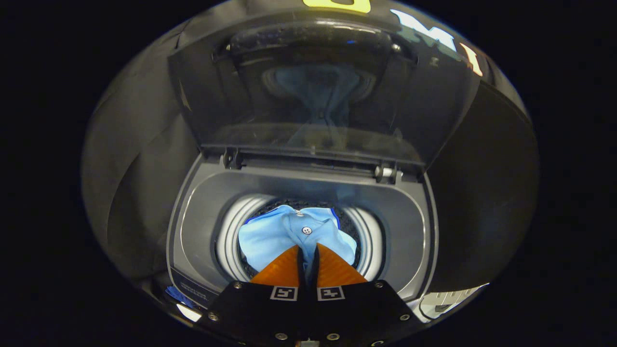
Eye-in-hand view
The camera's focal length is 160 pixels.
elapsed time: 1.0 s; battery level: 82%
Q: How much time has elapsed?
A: The elapsed time is 1.0 s.
Q: From where this photo was taken, how far away is the point at (230, 235)? In centimetres, please. Digits only.
A: 22.1
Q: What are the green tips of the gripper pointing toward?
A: The tips are orange, not green.
Q: quick q: pixel (336, 190) under 60 cm from the cam?
A: yes
Q: Is pixel (269, 169) nearer than 10 cm to the camera or not?
A: no
Q: How far does the dark grey top-loading washing machine at (203, 227) lie from the point of view of this shot? In centimetres, please. Digits only.
A: 19.7
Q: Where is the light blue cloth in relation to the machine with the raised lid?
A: The light blue cloth is inside the machine's round opening.
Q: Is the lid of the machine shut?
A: No, the lid is raised.
